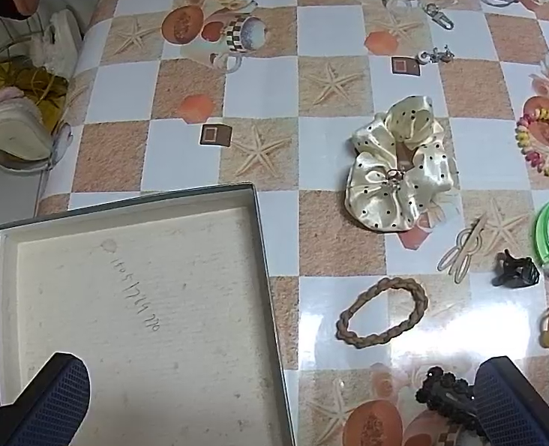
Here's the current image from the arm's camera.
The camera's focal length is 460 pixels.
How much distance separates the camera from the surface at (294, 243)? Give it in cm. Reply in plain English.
The surface at (294, 243) appears at a camera distance of 34.0 cm.
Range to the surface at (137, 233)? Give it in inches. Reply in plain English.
The estimated depth of the surface at (137, 233) from the camera is 13.5 in.
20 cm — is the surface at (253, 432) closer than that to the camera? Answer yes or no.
No.
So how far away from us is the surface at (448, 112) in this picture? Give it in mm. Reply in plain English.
The range from the camera to the surface at (448, 112) is 367 mm.
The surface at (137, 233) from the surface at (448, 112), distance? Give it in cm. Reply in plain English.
As the crow flies, the surface at (137, 233) to the surface at (448, 112) is 27.4 cm.
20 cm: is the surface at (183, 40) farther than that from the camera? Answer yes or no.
Yes.
